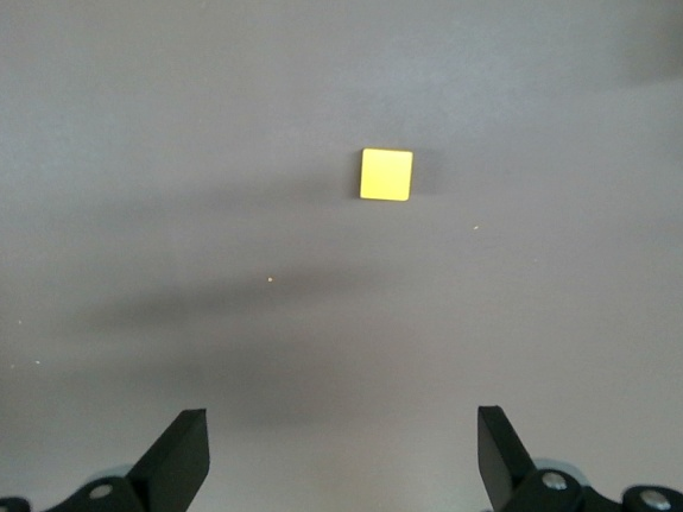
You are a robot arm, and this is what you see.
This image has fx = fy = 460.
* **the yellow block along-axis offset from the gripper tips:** 314 mm.
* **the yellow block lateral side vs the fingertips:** Right.
